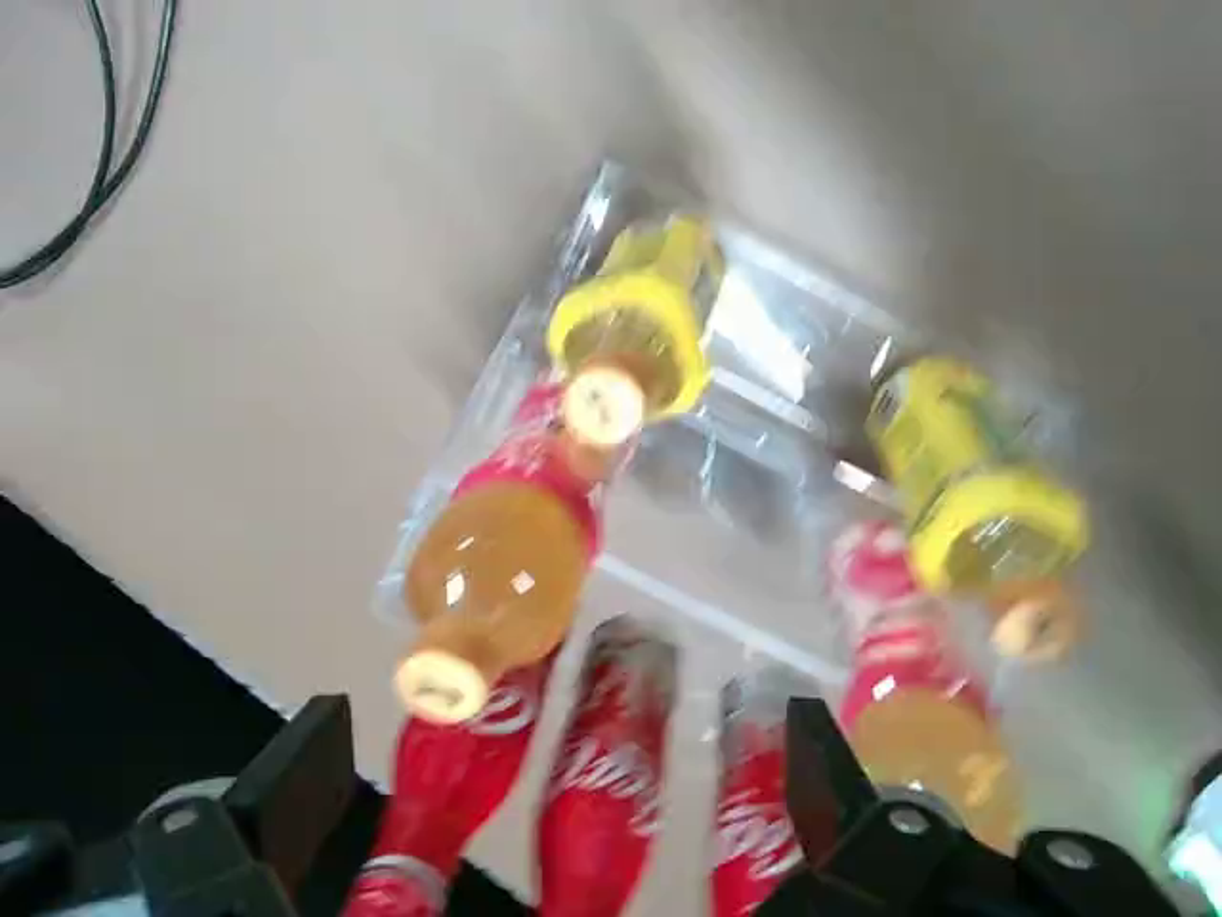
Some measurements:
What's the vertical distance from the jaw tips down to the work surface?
34.6 cm
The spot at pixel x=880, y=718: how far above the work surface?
21.9 cm
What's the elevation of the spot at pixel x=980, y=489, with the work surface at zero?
16.5 cm
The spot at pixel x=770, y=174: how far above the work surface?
0.0 cm
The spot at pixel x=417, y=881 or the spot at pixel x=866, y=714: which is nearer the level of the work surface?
the spot at pixel x=866, y=714
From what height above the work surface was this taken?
45.6 cm
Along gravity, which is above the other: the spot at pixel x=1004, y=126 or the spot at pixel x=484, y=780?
the spot at pixel x=484, y=780
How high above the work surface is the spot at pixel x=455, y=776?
27.7 cm
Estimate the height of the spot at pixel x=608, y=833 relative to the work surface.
27.5 cm
